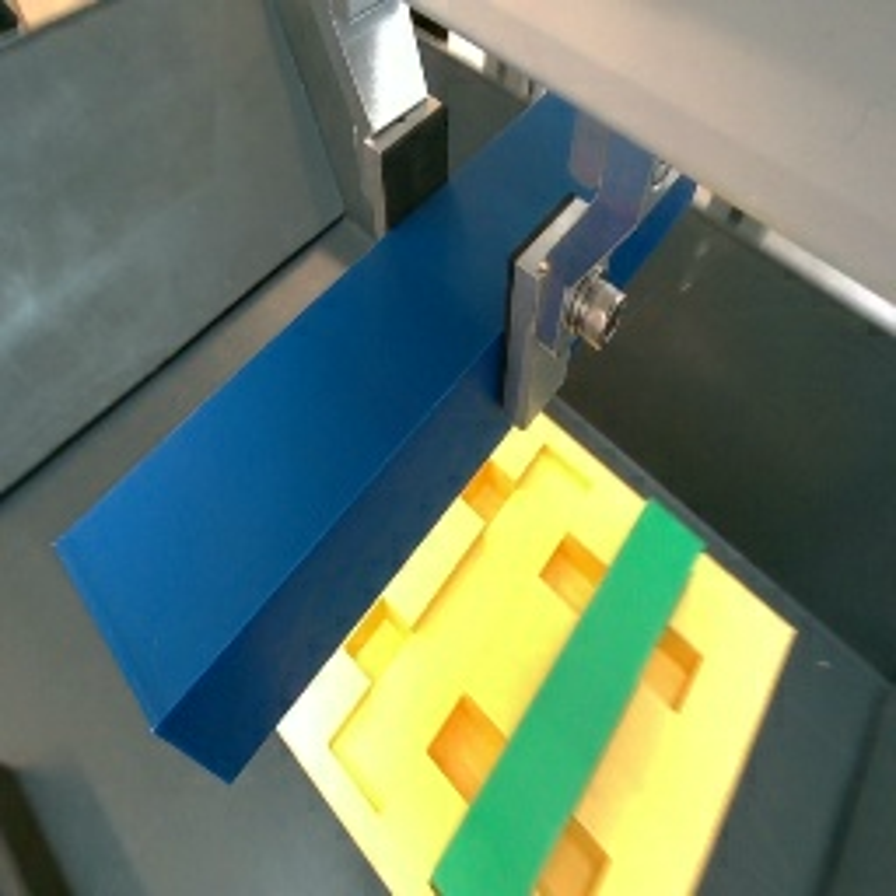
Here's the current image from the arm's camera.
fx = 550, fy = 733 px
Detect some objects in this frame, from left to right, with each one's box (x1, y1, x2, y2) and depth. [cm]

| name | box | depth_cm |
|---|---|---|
| yellow plastic tray | [280, 420, 794, 896] | 30.3 |
| green rectangular bar | [434, 504, 704, 896] | 24.7 |

